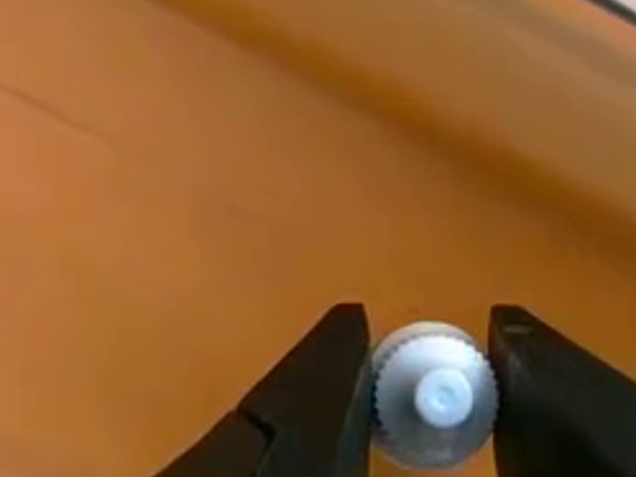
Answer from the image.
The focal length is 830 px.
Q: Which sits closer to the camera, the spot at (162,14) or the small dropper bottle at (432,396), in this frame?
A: The small dropper bottle at (432,396) is closer.
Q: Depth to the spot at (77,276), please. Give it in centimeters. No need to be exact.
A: Somewhere near 14 centimetres.
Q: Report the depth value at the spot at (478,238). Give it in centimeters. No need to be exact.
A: Its depth is about 14 centimetres.
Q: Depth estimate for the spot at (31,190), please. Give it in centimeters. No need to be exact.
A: 14 centimetres from the camera.
